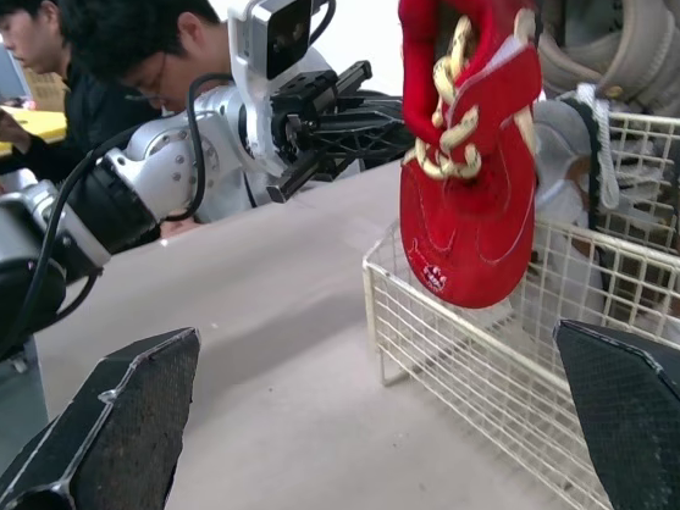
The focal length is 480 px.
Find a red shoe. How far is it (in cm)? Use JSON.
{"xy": [470, 173], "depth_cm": 20.5}
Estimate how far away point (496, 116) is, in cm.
19.0
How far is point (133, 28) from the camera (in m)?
0.747
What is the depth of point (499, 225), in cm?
22.0
